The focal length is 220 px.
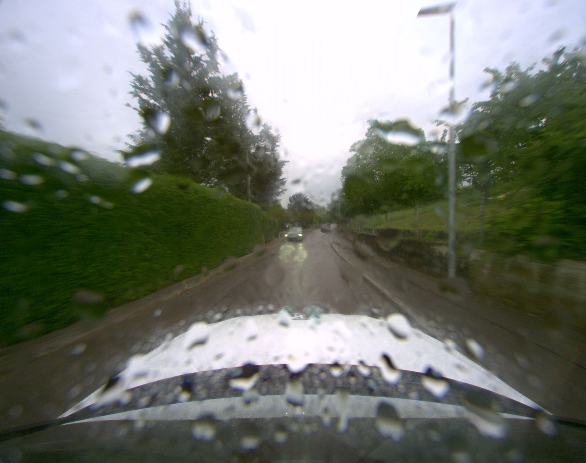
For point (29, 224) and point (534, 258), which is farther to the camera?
point (534, 258)

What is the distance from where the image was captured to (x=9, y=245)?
255 centimetres

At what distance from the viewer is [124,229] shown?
3818mm

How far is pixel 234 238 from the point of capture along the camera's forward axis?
30.0 feet

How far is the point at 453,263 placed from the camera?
16.9ft

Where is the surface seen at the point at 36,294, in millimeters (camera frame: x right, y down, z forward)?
(-3197, 784, 2693)

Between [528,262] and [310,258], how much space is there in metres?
8.37

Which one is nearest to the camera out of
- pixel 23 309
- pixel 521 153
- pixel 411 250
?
pixel 23 309

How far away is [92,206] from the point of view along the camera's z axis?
3.26 metres

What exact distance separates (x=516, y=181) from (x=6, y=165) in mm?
7368

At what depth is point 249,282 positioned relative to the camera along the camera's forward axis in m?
6.40

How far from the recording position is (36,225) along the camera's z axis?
8.85 ft

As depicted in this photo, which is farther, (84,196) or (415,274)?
(415,274)

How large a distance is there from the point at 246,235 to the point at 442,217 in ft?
29.5

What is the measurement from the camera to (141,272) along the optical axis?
419 centimetres

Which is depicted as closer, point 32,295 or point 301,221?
point 32,295

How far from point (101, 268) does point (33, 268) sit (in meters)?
0.74

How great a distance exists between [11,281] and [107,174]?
1772 millimetres

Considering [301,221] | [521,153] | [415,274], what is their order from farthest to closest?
[301,221]
[415,274]
[521,153]

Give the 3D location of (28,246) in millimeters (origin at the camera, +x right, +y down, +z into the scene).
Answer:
(-3260, 191, 2659)

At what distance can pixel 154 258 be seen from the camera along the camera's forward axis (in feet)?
14.9

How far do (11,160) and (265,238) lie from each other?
12986 mm

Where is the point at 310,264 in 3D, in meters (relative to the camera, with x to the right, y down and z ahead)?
(0.58, 1.45, 9.41)
